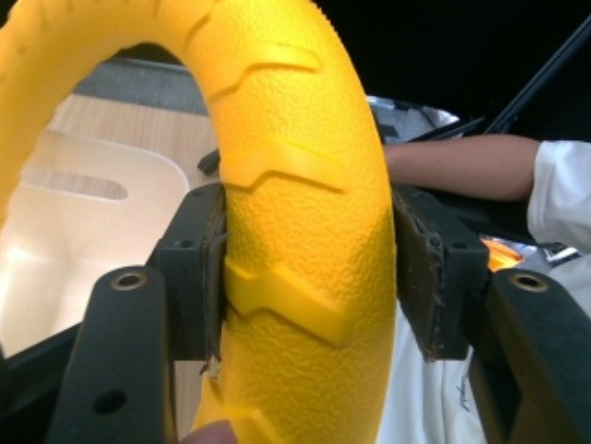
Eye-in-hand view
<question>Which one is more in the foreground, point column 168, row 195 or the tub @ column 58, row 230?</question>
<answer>Point column 168, row 195.</answer>
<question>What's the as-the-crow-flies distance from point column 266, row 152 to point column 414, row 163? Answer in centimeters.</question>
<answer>42.0 cm.</answer>
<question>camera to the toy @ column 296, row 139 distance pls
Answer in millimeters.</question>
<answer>85 mm.</answer>
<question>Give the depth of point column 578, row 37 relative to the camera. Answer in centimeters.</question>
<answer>116.3 cm.</answer>
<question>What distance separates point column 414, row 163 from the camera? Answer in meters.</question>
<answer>0.475 m.</answer>
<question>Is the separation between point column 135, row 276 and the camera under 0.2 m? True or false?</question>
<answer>True.</answer>
